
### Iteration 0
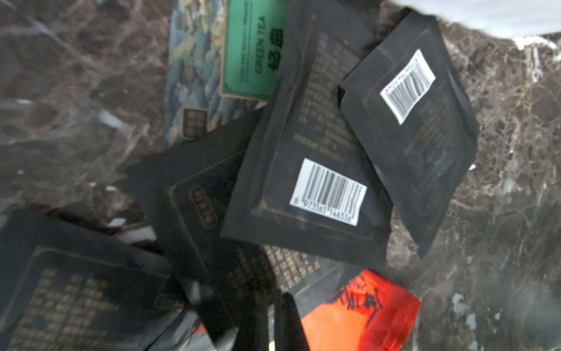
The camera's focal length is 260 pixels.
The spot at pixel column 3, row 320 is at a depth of 3 inches.
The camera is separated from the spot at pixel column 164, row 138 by 4 inches.

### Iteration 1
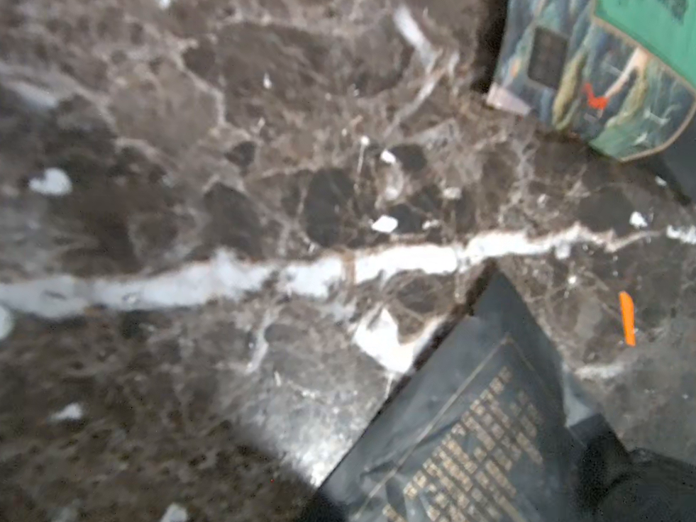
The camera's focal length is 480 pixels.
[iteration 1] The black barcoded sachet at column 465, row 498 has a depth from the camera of 4 inches.

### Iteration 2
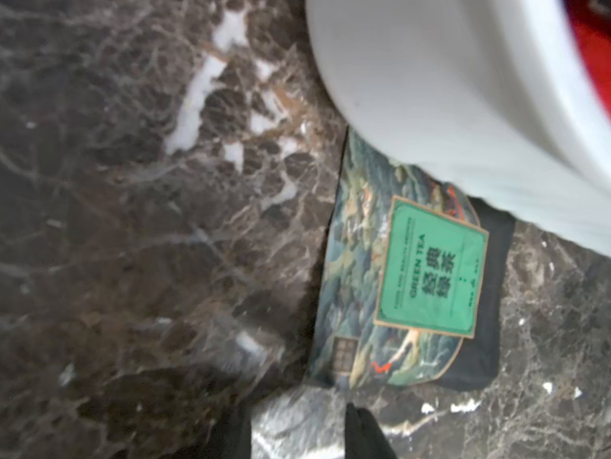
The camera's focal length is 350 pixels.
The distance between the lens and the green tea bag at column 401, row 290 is 4 inches.
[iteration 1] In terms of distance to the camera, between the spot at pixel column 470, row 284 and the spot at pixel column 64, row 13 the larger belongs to the spot at pixel column 470, row 284.
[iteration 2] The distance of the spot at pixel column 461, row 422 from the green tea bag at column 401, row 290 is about 3 inches.

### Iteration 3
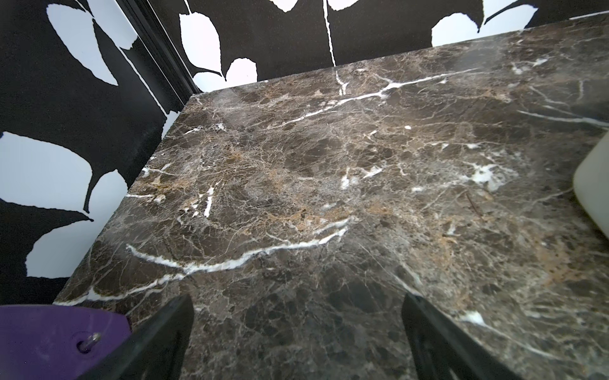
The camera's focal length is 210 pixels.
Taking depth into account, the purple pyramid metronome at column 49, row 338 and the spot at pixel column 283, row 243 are 6 inches apart.
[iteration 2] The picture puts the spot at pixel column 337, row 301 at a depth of 4 inches.
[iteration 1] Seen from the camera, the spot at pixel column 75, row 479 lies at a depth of 3 inches.
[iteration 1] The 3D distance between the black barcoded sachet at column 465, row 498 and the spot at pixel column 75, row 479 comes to 3 inches.
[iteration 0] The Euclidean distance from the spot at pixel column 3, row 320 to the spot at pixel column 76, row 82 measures 3 inches.
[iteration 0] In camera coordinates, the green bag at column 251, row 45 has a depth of 4 inches.
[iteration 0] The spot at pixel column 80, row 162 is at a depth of 3 inches.
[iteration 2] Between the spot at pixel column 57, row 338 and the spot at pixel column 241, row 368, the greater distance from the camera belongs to the spot at pixel column 241, row 368.
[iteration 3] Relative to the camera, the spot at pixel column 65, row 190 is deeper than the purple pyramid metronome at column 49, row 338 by 5 inches.
